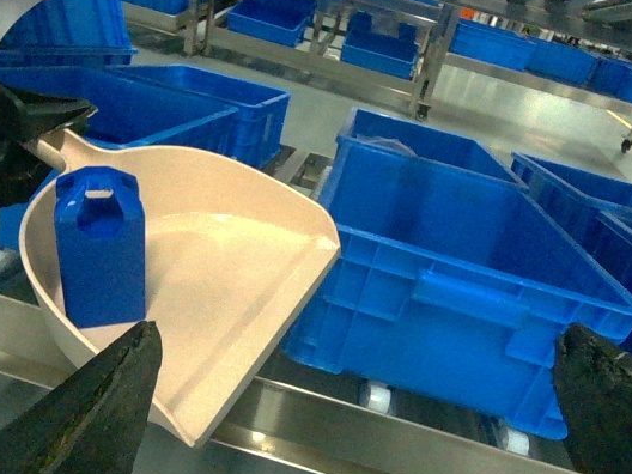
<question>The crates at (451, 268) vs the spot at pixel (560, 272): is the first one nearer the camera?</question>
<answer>yes</answer>
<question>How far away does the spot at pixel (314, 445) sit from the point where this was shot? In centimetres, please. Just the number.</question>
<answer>47.7</answer>
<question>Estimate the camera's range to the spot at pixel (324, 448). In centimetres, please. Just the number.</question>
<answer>47.6</answer>
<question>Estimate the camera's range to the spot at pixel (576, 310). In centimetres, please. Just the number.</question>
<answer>44.4</answer>
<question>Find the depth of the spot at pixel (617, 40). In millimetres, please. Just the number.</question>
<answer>1076</answer>
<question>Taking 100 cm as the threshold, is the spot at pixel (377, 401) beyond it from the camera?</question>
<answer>no</answer>
